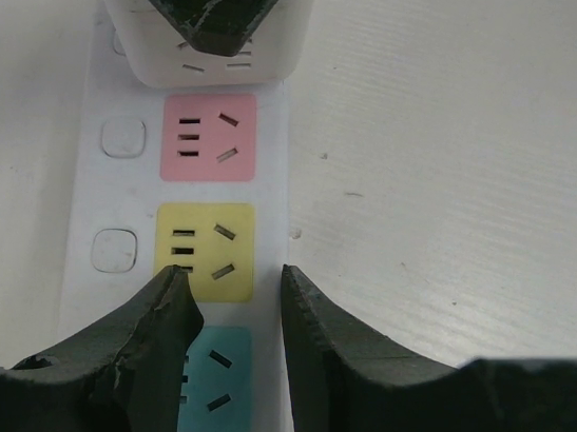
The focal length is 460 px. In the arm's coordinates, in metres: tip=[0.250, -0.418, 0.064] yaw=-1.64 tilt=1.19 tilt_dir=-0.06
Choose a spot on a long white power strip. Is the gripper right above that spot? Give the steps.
Long white power strip: at (181, 181)
Where the gripper would land: (245, 273)
Gap right in the image ≈ -0.022 m
Gap up in the image ≈ 0.032 m
Image right, in the arm's axes = (cos(yaw), sin(yaw)) = (cos(-1.64), sin(-1.64)) = (-0.069, -0.998)
Image up, in the arm's axes = (-sin(yaw), cos(yaw)) = (0.998, -0.069)
Move = gap right × image right + gap up × image up = -0.022 × (-0.069, -0.998) + 0.032 × (0.998, -0.069) = (0.033, 0.020) m
Target = tip + move = (0.250, -0.418) + (0.033, 0.020) = (0.283, -0.398) m
Distance to move = √(0.033² + 0.020²) = 0.039 m
Lined up (within 0.02 m)? 0.039 ≥ 0.02, so no
